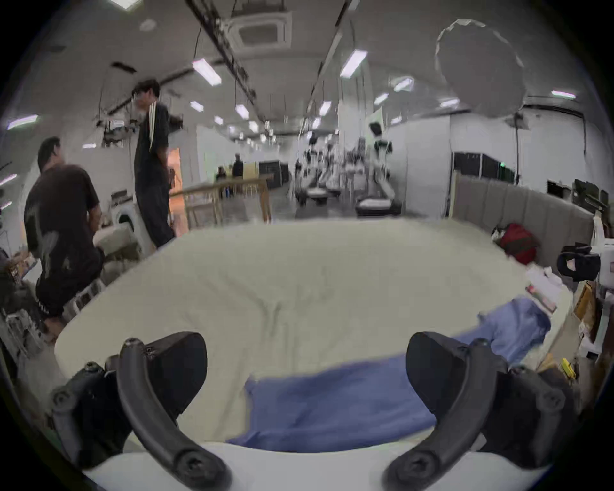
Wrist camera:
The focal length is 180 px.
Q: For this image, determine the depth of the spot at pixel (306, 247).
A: About 74.8cm.
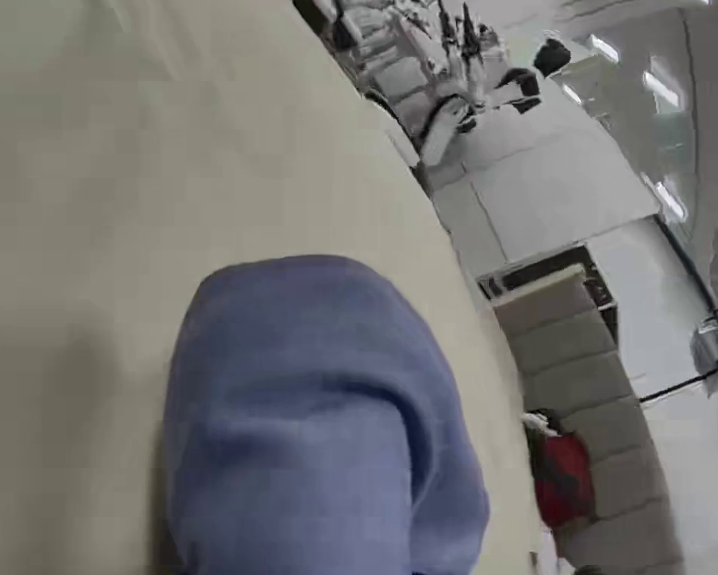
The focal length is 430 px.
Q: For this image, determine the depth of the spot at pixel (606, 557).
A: About 82.3cm.
